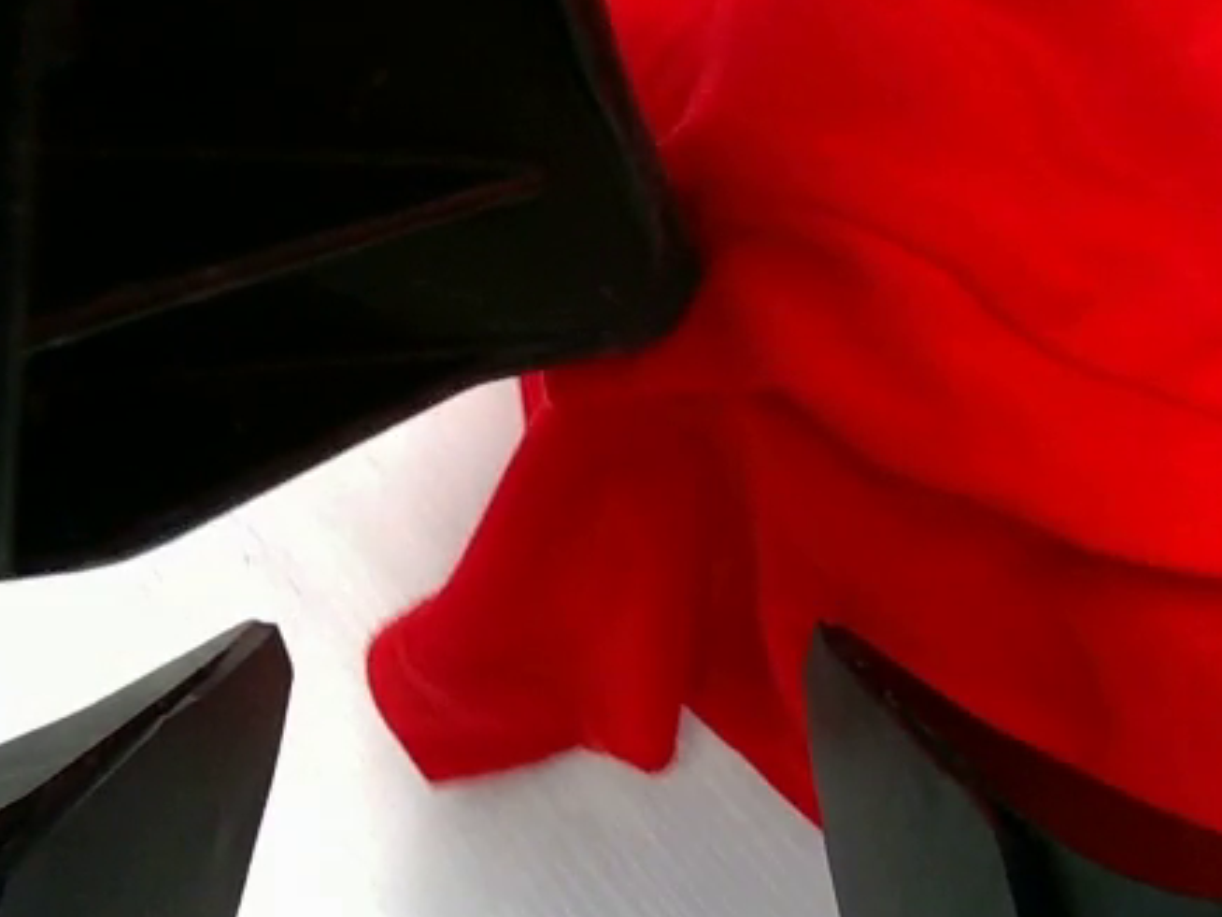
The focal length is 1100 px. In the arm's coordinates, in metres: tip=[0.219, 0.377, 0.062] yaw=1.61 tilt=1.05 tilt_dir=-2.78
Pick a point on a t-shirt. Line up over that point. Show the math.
T-shirt: pixel (536, 671)
Where the gripper would land: (647, 649)
Offset right in the picture: about -0.021 m
Offset up in the picture: about -0.004 m
Picture right, in the arm's axes = (cos(yaw), sin(yaw)) = (cos(1.61), sin(1.61)) = (-0.039, 0.999)
Picture up, in the arm's axes = (-sin(yaw), cos(yaw)) = (-0.999, -0.039)
Move = offset right * picture right + offset up * picture up = -0.021 * (-0.039, 0.999) + (-0.004) * (-0.999, -0.039) = (0.005, -0.021) m
New position = tip + move = (0.219, 0.377) + (0.005, -0.021) = (0.224, 0.356) m
Length of the move = sqrt(0.005^2 + (-0.021)^2) = 0.022 m
Already lined up (within 0.02 m)? 0.022 >= 0.02, so no
